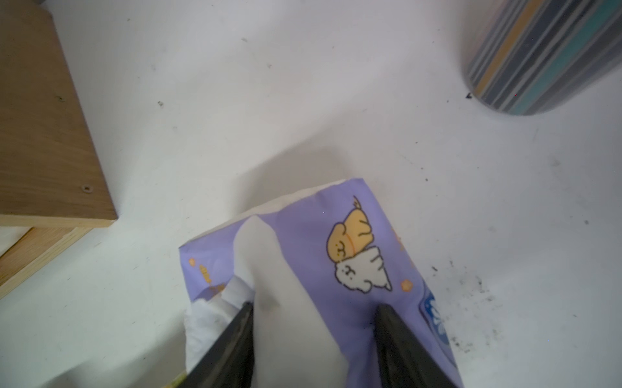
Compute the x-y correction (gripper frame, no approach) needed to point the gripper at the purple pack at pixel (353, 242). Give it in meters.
You'd move 0.017 meters right and 0.031 meters up.
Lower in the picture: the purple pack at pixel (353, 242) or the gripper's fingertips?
In the picture, the gripper's fingertips appear lower than the purple pack at pixel (353, 242).
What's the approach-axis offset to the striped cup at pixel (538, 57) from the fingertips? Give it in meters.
That'd be 0.055 meters.
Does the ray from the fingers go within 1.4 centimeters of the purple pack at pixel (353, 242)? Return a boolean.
false
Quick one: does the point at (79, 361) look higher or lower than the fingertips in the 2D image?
In the 2D image, the point at (79, 361) appears lower than the fingertips.
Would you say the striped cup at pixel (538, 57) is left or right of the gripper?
Easy: right.
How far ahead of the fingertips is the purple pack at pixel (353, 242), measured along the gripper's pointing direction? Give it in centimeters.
That'd be 0.9 centimeters.
